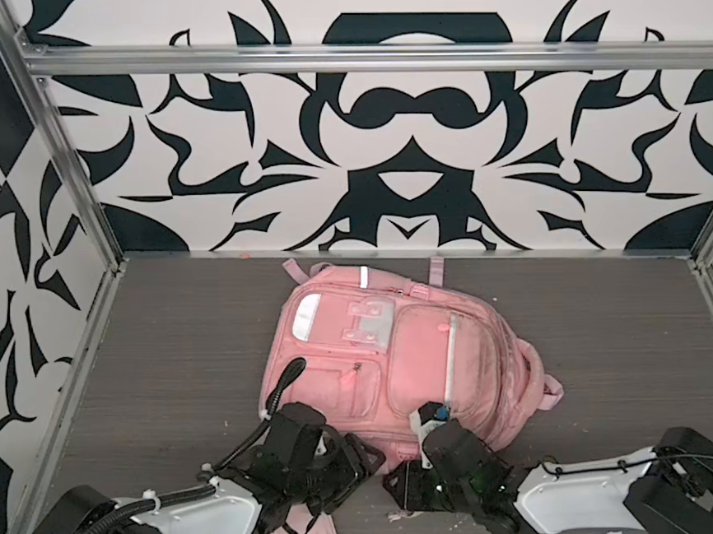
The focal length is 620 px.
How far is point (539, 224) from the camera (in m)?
1.240
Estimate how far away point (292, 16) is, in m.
0.925
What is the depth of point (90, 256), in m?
1.244
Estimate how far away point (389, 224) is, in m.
1.238
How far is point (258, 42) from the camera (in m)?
0.945
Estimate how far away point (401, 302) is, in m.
1.100
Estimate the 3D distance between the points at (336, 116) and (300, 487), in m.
0.630
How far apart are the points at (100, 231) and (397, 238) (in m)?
0.577
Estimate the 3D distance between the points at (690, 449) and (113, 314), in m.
1.026
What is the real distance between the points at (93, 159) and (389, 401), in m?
0.696
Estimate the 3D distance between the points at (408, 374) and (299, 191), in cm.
42.3
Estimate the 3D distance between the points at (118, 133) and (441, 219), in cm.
60.7
